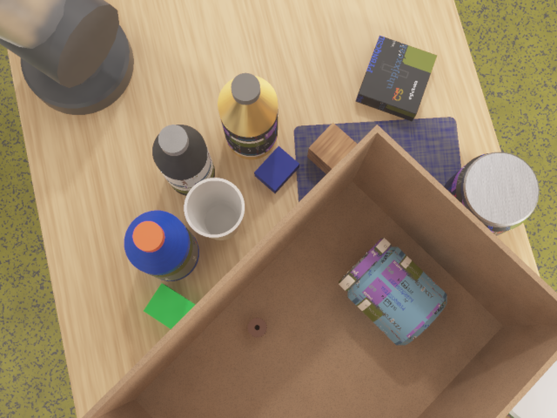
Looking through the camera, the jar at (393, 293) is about 760 millimeters away.
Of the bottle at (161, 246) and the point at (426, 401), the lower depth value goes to the bottle at (161, 246).
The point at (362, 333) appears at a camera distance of 832 millimeters.
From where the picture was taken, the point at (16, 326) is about 1564 millimeters away.
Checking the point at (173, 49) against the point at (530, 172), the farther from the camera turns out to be the point at (173, 49).
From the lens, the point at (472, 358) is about 827 millimeters away.
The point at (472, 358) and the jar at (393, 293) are 151 millimeters apart.
